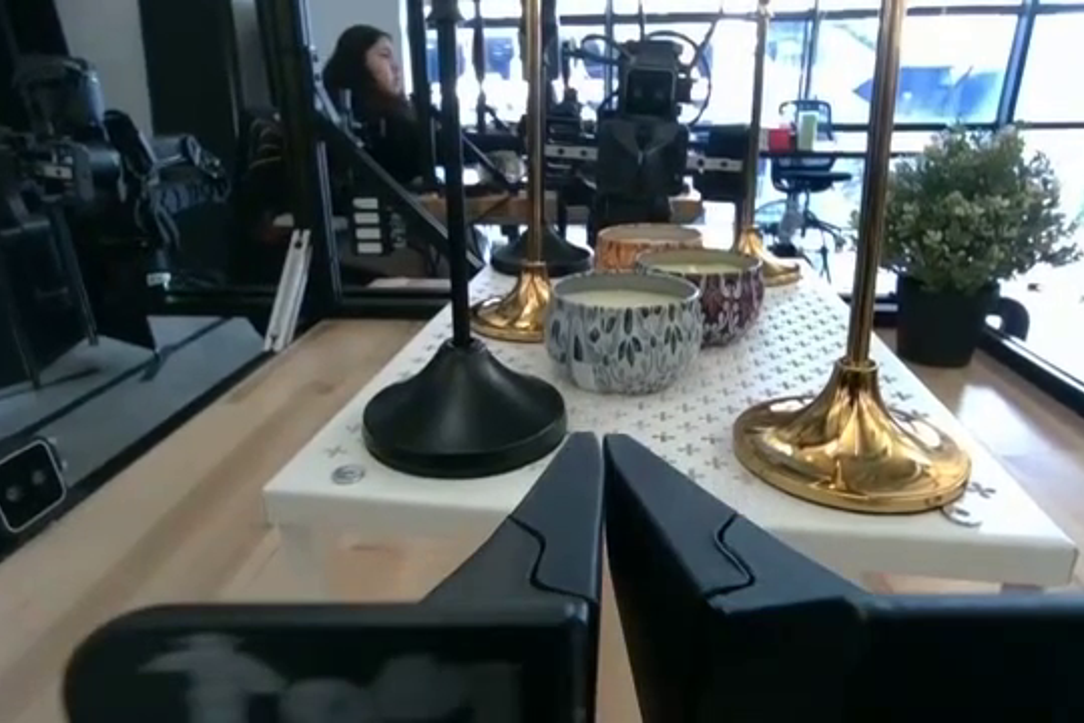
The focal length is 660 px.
Side to side, the width of the round patterned candle jar at pixel (623, 318) is about 55 mm.
The black holder at pixel (462, 422) appears at a camera distance of 192 mm.
In the real scene, the potted plant at pixel (980, 223) and the black holder at pixel (462, 422) are separated by 525 mm, point to point.
Between the round patterned candle jar at pixel (623, 318) and the brass holder at pixel (842, 450), the distance is 81 mm.
